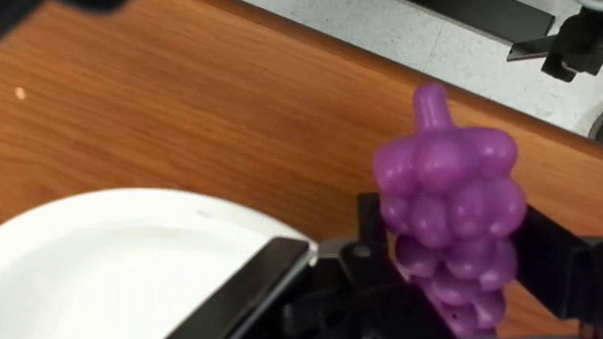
In the real scene, the spot at pixel (383, 103) and the spot at pixel (444, 141) are separated by 4 inches, point to point.
Given the spot at pixel (444, 141) and the spot at pixel (85, 279), the farther one from the lens is the spot at pixel (85, 279).
As far as I can tell, the spot at pixel (400, 54) is 38 inches from the camera.
The image puts the spot at pixel (383, 103) at a depth of 10 inches.
The depth of the spot at pixel (13, 85) is 10 inches.
Along the camera's viewing axis, the spot at pixel (342, 148) is 10 inches out.
